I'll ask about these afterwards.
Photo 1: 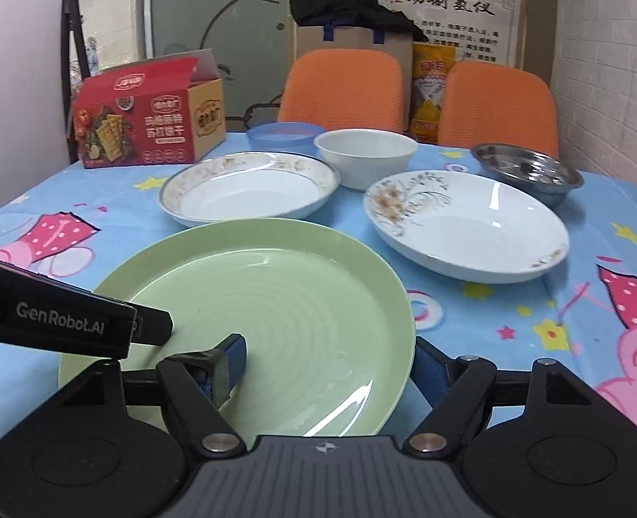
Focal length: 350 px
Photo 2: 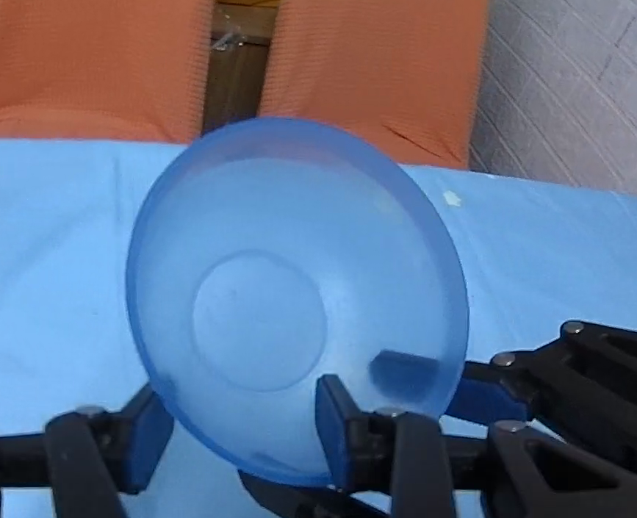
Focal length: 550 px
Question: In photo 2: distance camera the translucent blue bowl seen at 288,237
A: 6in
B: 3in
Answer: A: 6in

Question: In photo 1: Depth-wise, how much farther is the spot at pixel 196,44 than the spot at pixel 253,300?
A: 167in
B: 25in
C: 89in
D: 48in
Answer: D: 48in

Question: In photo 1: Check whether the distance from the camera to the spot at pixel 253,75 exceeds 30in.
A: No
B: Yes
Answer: B: Yes

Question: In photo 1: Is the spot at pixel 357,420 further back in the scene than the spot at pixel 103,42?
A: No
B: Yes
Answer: A: No

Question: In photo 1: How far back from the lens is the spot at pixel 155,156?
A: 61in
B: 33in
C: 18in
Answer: C: 18in

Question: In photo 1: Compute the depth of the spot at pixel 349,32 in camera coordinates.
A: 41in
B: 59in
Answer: A: 41in

